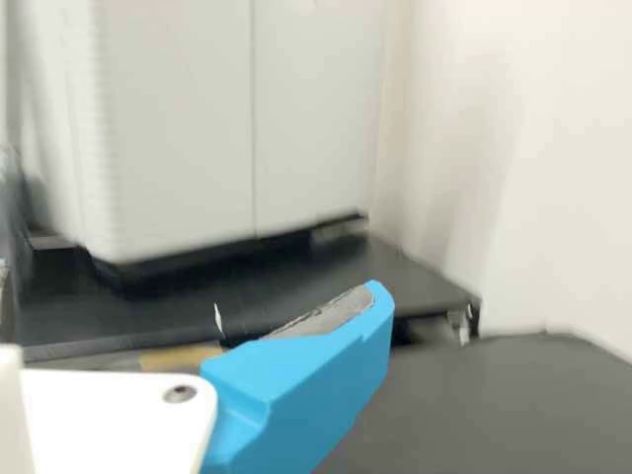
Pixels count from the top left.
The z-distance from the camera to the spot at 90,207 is 31 cm.
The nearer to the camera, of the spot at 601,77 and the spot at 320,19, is the spot at 601,77.
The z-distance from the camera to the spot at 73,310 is 32 cm.
